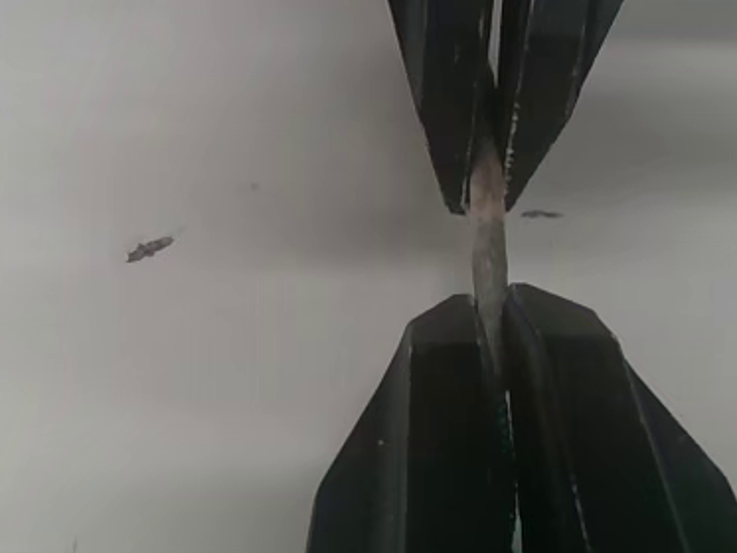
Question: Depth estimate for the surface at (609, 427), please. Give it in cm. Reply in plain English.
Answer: Looking through the camera, the surface at (609, 427) is about 6.7cm away.

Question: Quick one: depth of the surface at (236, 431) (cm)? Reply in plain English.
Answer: The surface at (236, 431) has a depth from the camera of 10.5cm.

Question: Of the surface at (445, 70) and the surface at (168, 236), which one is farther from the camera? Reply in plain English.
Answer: Out of the surface at (168, 236) and the surface at (445, 70), the one further from the camera is the surface at (168, 236).

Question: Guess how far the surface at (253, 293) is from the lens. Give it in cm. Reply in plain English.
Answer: The camera's distance to the surface at (253, 293) comes out to 11.6cm.

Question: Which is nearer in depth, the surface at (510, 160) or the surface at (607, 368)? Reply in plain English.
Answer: The nearer to the camera, of the surface at (510, 160) and the surface at (607, 368), is the surface at (607, 368).

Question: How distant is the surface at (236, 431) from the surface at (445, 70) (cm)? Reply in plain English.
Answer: In the real scene, the surface at (445, 70) and the surface at (236, 431) are separated by 5.4cm, point to point.

